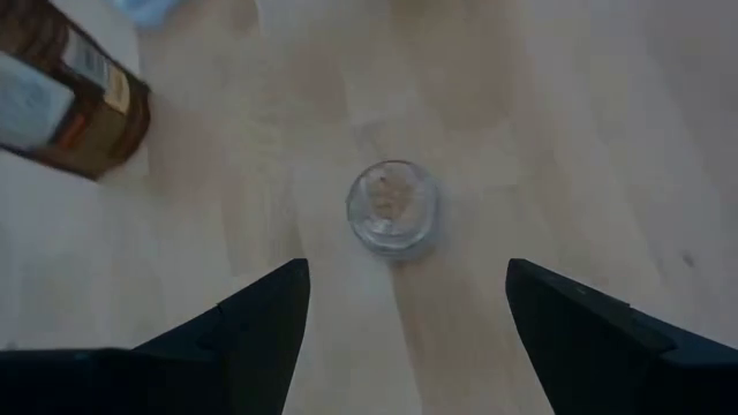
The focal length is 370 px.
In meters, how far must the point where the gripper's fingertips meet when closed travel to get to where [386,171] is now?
0.054

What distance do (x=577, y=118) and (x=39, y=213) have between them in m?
0.328

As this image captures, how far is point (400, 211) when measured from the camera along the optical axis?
0.478ft

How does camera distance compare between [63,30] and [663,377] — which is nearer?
[663,377]

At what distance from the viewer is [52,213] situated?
0.231 m

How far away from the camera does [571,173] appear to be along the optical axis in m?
0.199

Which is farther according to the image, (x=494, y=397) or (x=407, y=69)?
(x=407, y=69)

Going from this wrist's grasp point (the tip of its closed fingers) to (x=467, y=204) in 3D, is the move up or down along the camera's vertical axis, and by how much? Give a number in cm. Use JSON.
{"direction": "up", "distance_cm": 2.1}

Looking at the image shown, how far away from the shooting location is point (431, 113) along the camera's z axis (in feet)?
0.708

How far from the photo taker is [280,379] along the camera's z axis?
0.083 m

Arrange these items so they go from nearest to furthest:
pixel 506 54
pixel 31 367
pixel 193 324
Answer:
pixel 31 367
pixel 193 324
pixel 506 54

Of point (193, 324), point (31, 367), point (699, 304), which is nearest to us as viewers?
point (31, 367)

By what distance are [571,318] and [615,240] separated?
142 millimetres

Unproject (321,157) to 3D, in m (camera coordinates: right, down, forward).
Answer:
(-0.029, -0.030, 0.218)

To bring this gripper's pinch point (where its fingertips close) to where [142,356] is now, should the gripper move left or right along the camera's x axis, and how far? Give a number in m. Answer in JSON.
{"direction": "left", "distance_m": 0.036}

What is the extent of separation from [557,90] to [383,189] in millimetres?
133

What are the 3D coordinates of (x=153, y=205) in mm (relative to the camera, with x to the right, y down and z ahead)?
(-131, -2, 224)

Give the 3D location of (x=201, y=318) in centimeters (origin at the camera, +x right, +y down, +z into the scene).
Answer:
(-3.1, 2.0, 6.8)

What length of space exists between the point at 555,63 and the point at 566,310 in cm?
18.4

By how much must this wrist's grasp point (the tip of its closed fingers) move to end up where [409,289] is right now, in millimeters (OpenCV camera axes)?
(10, 24, 87)

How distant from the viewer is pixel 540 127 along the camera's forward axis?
20.7 centimetres

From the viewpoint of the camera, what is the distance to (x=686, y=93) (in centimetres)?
20.2

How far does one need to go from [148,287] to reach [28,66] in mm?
122

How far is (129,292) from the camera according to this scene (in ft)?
0.701

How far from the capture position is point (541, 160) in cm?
20.3

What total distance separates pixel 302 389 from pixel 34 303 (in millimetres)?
171

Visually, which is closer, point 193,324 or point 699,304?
point 193,324
